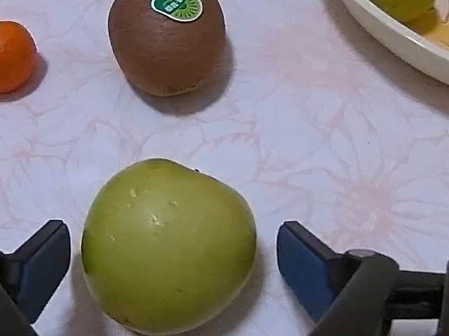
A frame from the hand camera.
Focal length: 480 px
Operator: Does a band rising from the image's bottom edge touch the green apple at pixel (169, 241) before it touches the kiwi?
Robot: Yes.
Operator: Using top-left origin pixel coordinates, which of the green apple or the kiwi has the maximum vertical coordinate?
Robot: The green apple.
